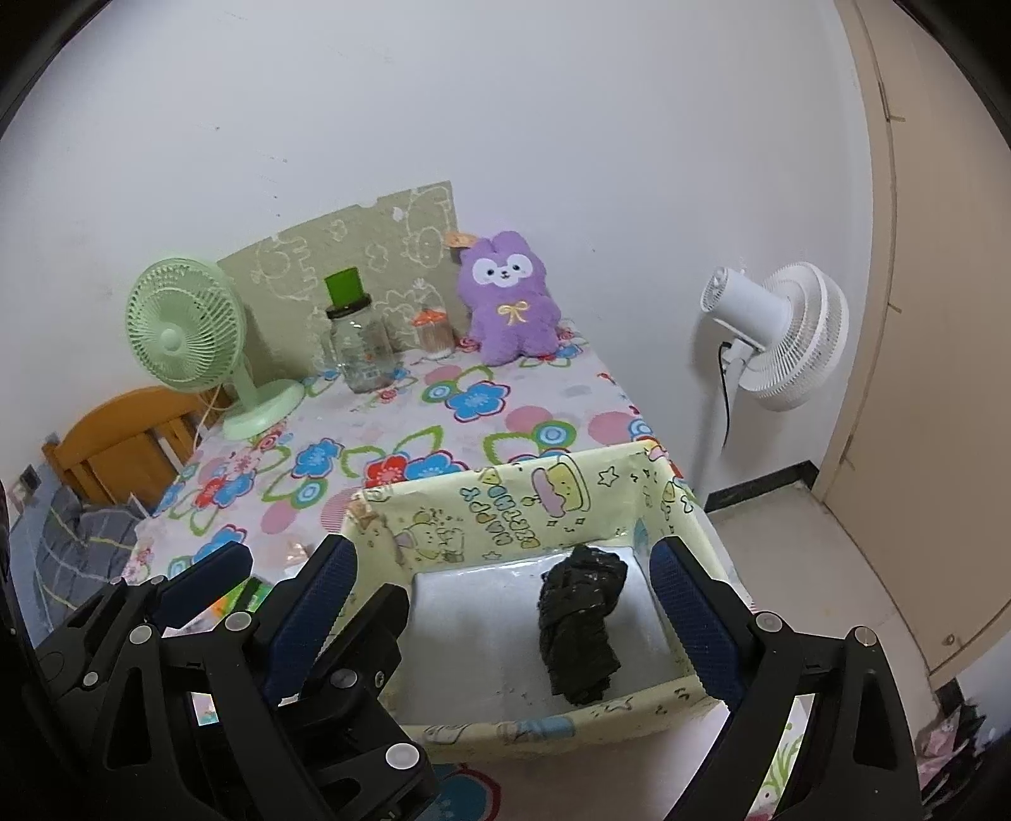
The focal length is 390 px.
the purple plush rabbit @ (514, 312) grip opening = 0.120 m.
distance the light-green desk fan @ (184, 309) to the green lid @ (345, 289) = 0.242 m.
